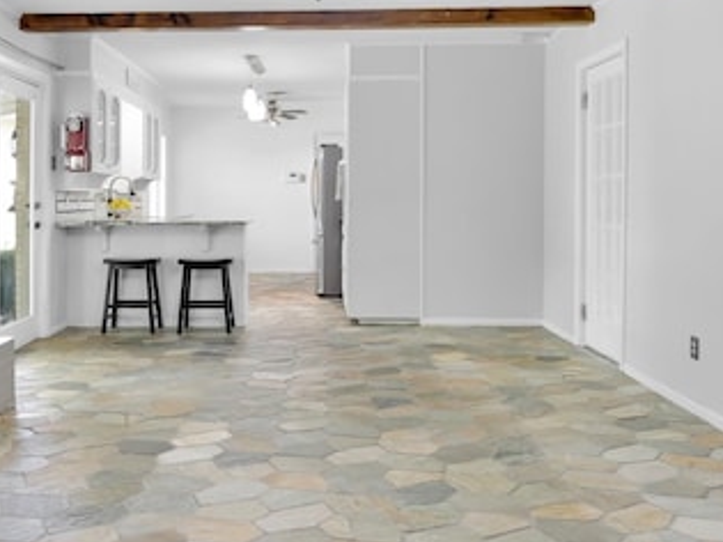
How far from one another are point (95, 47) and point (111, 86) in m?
0.71

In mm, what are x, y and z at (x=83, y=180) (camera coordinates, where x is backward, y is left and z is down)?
(-7163, 2330, -759)

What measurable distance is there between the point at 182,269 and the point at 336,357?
1.72m

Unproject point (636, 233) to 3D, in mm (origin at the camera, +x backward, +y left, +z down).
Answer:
(-5389, -1628, -237)

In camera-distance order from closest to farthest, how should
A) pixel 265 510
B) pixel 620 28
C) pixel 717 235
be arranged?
pixel 265 510
pixel 717 235
pixel 620 28

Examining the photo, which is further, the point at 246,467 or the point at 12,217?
the point at 12,217

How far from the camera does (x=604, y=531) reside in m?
3.09

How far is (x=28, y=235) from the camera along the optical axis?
249 inches

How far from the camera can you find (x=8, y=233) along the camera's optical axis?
6061 millimetres

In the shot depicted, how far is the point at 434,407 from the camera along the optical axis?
472 centimetres

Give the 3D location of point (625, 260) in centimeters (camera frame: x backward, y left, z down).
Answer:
(-560, -162, -8)

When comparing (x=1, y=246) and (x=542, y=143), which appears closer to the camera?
(x=1, y=246)

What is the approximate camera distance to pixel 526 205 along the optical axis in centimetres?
741

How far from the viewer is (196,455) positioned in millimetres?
3785

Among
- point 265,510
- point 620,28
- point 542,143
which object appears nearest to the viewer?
point 265,510

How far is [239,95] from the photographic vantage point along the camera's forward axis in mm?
10996

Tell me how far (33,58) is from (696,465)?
16.4 ft

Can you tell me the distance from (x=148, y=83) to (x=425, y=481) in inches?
282

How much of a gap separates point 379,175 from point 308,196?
15.6 ft

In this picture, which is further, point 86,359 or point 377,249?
point 377,249

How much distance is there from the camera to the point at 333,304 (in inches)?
356

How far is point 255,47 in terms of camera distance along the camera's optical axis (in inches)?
300

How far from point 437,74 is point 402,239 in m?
1.41
